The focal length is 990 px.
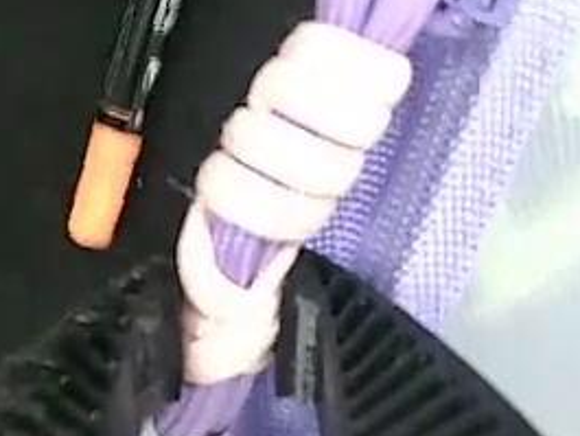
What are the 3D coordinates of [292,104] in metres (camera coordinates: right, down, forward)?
(0.000, -0.014, 0.117)

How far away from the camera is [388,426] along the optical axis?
10.2cm

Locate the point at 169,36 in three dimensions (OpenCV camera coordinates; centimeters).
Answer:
(-2.5, -3.8, 20.8)

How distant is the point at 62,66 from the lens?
0.692 feet

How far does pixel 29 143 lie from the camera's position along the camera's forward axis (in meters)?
0.215

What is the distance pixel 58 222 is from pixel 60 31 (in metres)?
0.043

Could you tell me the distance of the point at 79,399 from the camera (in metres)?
0.106

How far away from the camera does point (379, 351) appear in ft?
0.369

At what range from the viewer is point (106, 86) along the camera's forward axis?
0.209m

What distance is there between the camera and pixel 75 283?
0.227 m

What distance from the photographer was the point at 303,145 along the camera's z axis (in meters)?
0.117

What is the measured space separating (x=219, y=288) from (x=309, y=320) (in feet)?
0.039

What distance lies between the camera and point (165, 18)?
0.204 meters

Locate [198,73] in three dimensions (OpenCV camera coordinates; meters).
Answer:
(-0.020, -0.032, 0.216)
